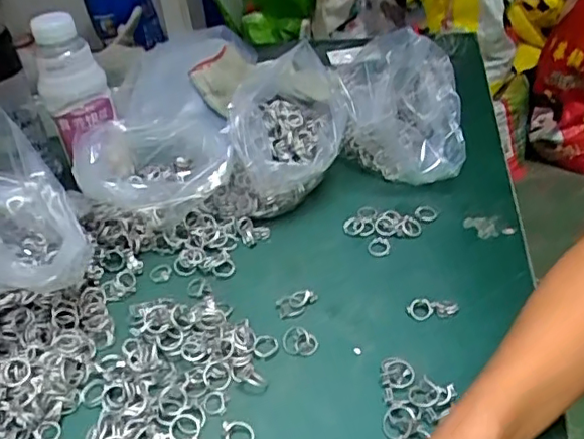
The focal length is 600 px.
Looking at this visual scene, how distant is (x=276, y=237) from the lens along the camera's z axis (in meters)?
0.605

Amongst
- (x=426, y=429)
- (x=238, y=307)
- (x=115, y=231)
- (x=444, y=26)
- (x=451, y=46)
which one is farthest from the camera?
(x=444, y=26)

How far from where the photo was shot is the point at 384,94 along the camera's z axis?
24.01 inches

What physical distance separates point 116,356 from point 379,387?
0.713 feet

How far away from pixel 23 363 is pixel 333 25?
1.421 m

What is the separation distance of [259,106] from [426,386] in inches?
13.47

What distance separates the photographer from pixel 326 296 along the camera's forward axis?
526 mm

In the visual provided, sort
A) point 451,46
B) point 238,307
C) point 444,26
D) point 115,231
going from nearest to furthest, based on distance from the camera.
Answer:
1. point 238,307
2. point 115,231
3. point 451,46
4. point 444,26

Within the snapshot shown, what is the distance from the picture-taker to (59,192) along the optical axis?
514 millimetres

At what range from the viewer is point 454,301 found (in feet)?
1.635

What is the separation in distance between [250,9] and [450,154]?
1319 mm

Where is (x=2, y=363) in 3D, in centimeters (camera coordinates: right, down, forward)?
(-22.1, 11.0, 45.6)

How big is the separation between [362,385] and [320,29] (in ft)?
4.800

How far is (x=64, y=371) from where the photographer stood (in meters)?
0.470

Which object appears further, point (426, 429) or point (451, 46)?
point (451, 46)

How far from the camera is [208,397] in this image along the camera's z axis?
45.4cm

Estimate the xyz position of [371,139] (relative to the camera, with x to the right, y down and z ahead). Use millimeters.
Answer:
(88, -89, 663)

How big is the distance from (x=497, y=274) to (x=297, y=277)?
178mm

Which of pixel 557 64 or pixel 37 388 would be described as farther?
pixel 557 64

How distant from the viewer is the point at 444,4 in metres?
1.671

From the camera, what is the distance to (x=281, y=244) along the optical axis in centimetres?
59.4

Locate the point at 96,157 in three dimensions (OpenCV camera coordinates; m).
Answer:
(-0.189, -0.060, 0.575)
